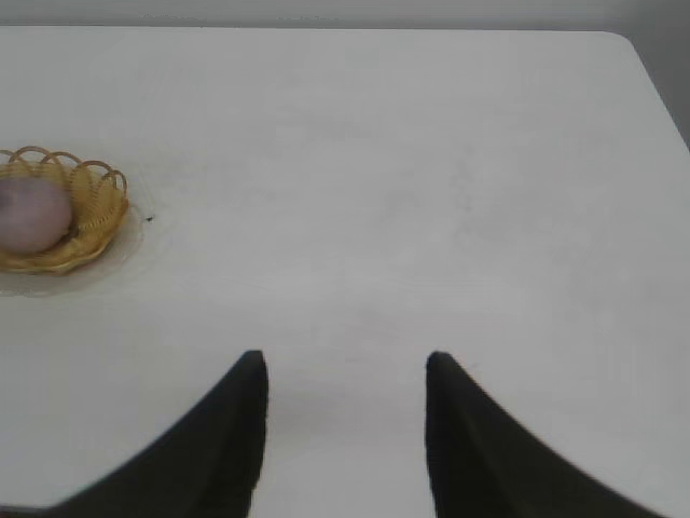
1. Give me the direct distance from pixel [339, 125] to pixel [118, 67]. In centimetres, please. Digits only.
24.2
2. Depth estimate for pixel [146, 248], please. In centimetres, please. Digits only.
42.5
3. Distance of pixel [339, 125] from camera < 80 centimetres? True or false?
true
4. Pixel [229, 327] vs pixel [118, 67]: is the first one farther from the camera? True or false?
false
